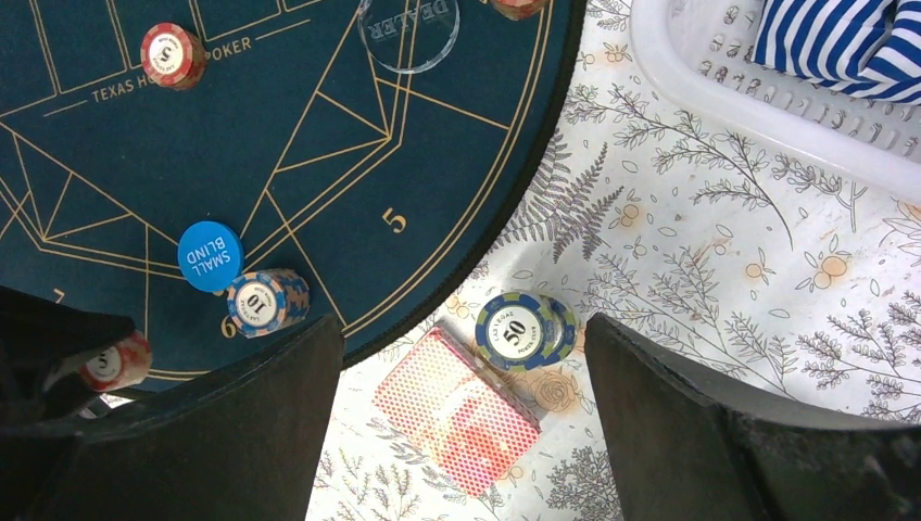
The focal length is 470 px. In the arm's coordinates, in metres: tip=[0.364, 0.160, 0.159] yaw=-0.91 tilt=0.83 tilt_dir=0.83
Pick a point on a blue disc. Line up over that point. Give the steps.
Blue disc: at (209, 243)
Going straight down, the gripper lands at: (497, 290)
Offset right in the picture ≈ -0.210 m
Offset up in the picture ≈ 0.024 m
Picture right, in the arm's axes = (cos(yaw), sin(yaw)) = (cos(-0.91), sin(-0.91)) = (0.614, -0.790)
Picture up, in the arm's axes = (-sin(yaw), cos(yaw)) = (0.790, 0.614)
Move = offset right × picture right + offset up × picture up = -0.210 × (0.614, -0.790) + 0.024 × (0.790, 0.614) = (-0.110, 0.181) m
Goal = tip + move = (0.364, 0.160) + (-0.110, 0.181) = (0.254, 0.341) m
Distance to move = √((-0.110)² + 0.181²) = 0.212 m
Lined up already (within 0.02 m)? 0.212 ≥ 0.02, so no
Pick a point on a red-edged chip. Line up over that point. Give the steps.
Red-edged chip: at (167, 46)
Going straight down, the gripper lands at: (497, 290)
Offset right in the picture ≈ -0.225 m
Offset up in the picture ≈ 0.156 m
Picture right, in the arm's axes = (cos(yaw), sin(yaw)) = (cos(-0.91), sin(-0.91)) = (0.614, -0.790)
Picture up, in the arm's axes = (-sin(yaw), cos(yaw)) = (0.790, 0.614)
Move = offset right × picture right + offset up × picture up = -0.225 × (0.614, -0.790) + 0.156 × (0.790, 0.614) = (-0.015, 0.274) m
Goal = tip + move = (0.364, 0.160) + (-0.015, 0.274) = (0.349, 0.434) m
Distance to move = √((-0.015)² + 0.274²) = 0.274 m
Lined up already (within 0.02 m)? 0.274 ≥ 0.02, so no
